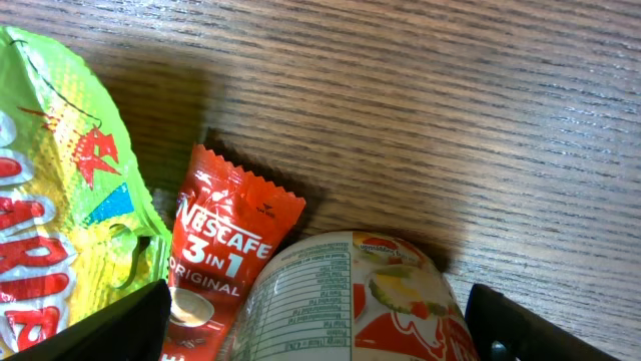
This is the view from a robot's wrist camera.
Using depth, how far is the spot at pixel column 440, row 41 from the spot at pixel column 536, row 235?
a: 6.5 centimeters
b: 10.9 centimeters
a
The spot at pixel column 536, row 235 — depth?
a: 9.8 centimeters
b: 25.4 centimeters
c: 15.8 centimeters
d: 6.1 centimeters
a
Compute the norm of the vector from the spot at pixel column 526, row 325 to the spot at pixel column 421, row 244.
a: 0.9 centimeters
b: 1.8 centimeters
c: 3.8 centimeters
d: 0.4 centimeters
c
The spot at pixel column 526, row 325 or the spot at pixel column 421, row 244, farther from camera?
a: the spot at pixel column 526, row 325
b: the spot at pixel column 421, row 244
b
